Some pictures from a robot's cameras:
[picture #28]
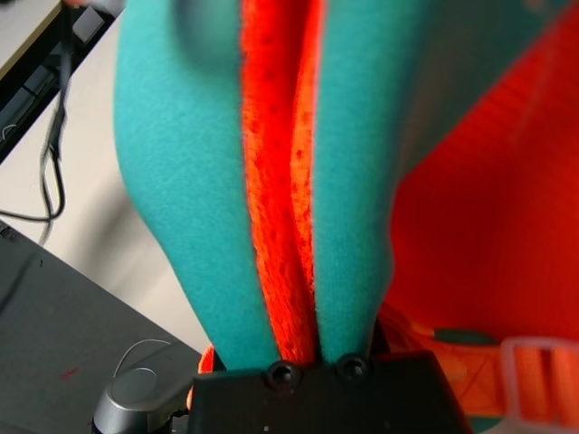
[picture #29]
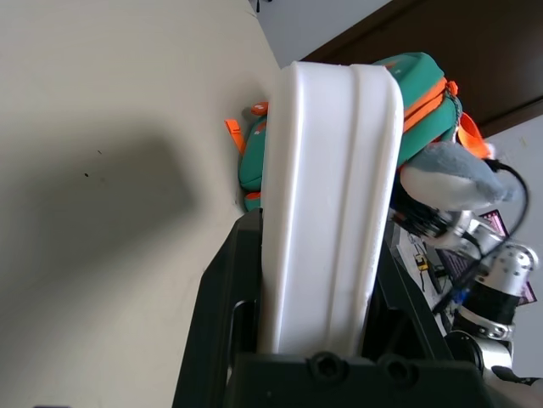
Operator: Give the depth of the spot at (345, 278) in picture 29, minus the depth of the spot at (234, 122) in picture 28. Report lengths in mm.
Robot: 20 mm
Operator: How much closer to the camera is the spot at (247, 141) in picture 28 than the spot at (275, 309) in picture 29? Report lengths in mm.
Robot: 21 mm
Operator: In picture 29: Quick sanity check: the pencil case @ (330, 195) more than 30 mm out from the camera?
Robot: Yes
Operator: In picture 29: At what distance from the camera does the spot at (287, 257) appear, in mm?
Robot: 80 mm
